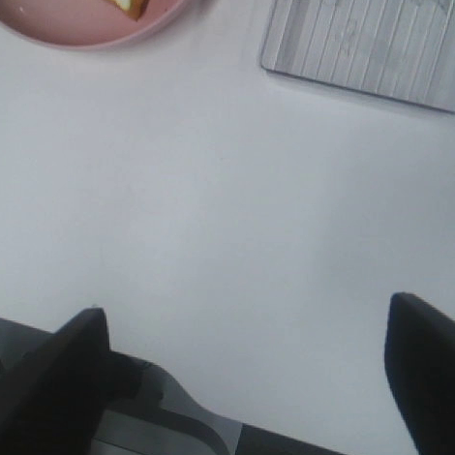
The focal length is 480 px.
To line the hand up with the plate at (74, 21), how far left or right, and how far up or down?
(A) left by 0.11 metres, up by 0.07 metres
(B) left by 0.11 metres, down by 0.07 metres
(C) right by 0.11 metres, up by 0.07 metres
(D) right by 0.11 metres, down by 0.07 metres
A
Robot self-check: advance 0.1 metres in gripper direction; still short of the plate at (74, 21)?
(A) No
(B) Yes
B
